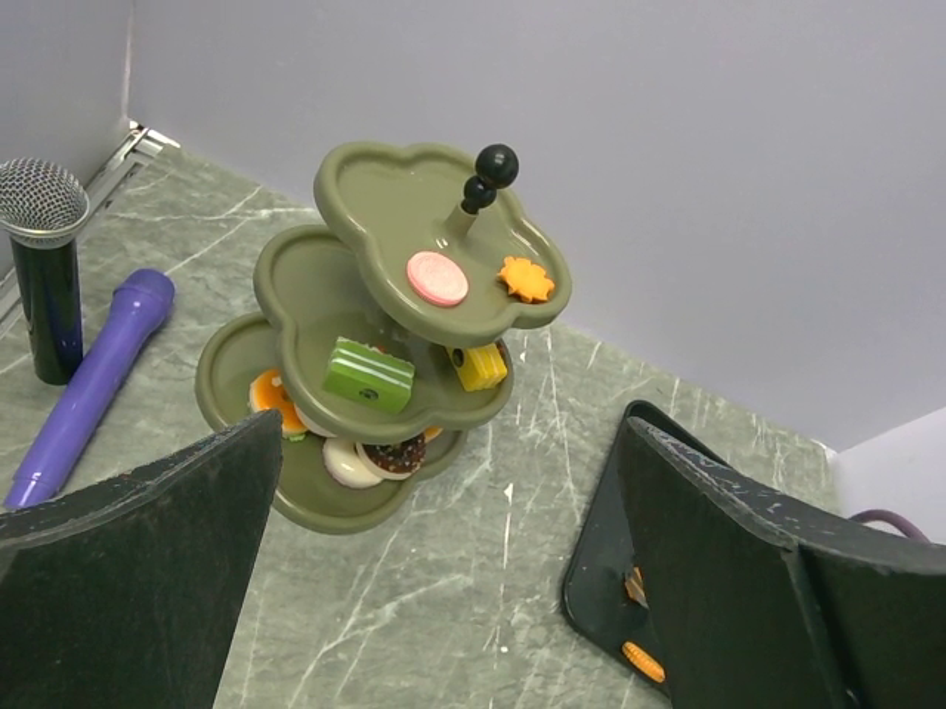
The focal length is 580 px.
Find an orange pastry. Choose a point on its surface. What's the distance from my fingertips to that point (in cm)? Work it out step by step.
Where the fingertips would meet: at (447, 427), depth: about 14.9 cm
Orange pastry: at (526, 281), depth: about 42.6 cm
Forward = object depth - fingertip depth = 42.6 - 14.9 = 27.7 cm
Right of the fingertips: about 4.7 cm
Down from the fingertips: about -7.4 cm
Distance = sqrt(forward^2 + right^2 + down^2) = sqrt(27.7^2 + 4.7^2 + (-7.4)^2) = 29.1 cm
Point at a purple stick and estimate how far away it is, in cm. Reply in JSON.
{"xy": [142, 302], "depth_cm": 52.3}
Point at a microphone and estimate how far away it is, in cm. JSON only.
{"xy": [45, 203], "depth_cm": 34.3}
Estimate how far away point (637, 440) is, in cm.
13.0
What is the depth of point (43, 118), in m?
0.520
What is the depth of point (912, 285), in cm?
71.8
